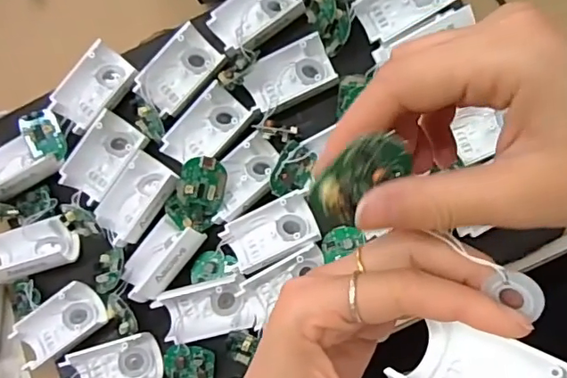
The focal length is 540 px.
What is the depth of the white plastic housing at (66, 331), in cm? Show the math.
Edge pixels: (24, 366), (106, 307)
Real size ~ 6.6 cm
Size in the image = sqrt((106 - 24)**2 + (366 - 307)**2) = 101 px
Distance from the camera = focal length * real size / size in the image = 540 * 6.6 / 101 = 35.3 cm
